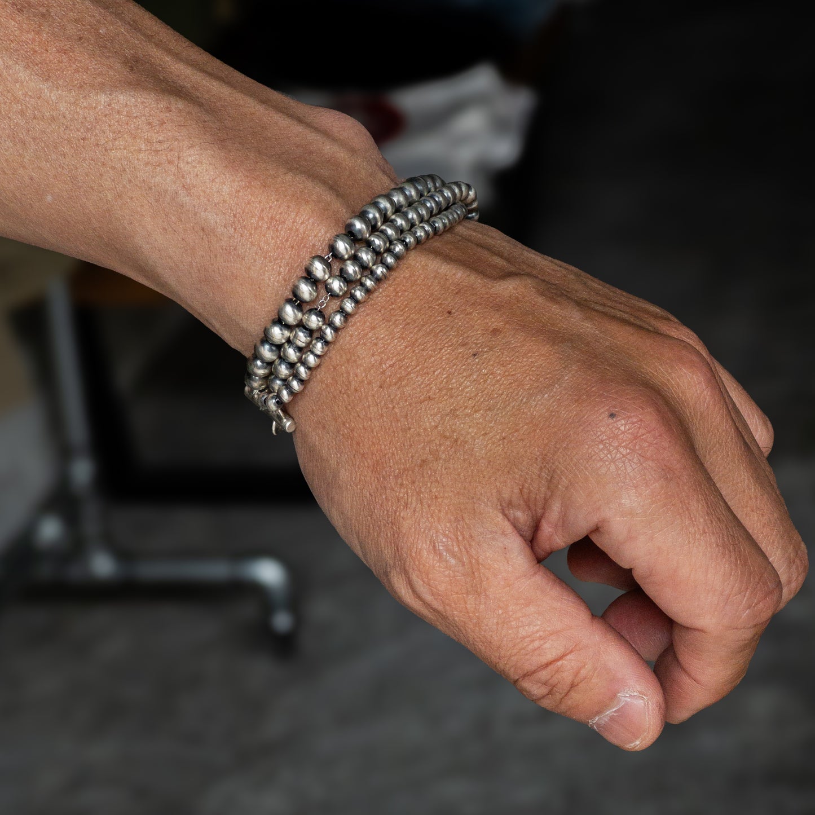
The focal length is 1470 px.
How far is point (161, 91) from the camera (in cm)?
31.6
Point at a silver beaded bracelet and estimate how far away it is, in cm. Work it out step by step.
Location: (358, 273)
Edge pixels: (249, 397), (439, 177)
Apparent span = √((439 − 249)² + (397 − 177)²) = 291 px
Real span ≈ 6.1 cm
Depth = focal length × real span ÷ apparent span = 1470 × 6.1 ÷ 291 = 30.8 cm
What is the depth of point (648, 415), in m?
0.29
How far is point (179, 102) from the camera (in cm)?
31.5
